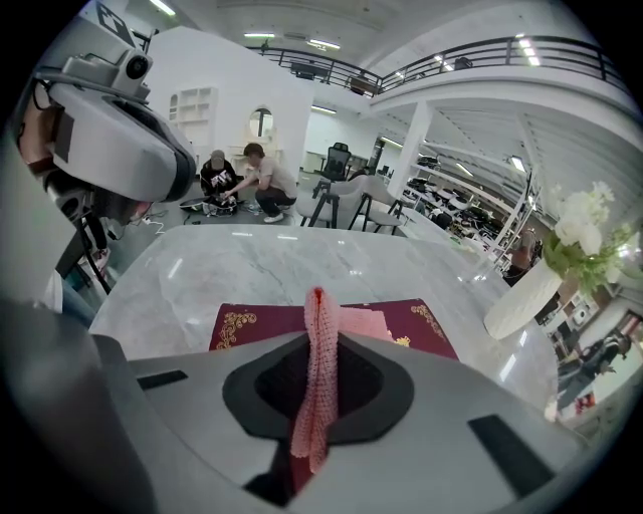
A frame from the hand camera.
Relative to the camera, is the pink cloth at (x=318, y=371) farther off than the surface at (x=447, y=261)?
=> no
Relative to the camera, is the surface at (x=406, y=161) farther off than the surface at (x=290, y=168)?
=> no
Relative to the camera, is the surface at (x=264, y=166) farther off than the surface at (x=372, y=244)?
=> yes
Relative to the camera, is the surface at (x=447, y=354) farther off than the surface at (x=314, y=214)?
=> no
how far is it the surface at (x=290, y=168) to the pink cloth at (x=318, y=371)
=> approximately 355.3cm
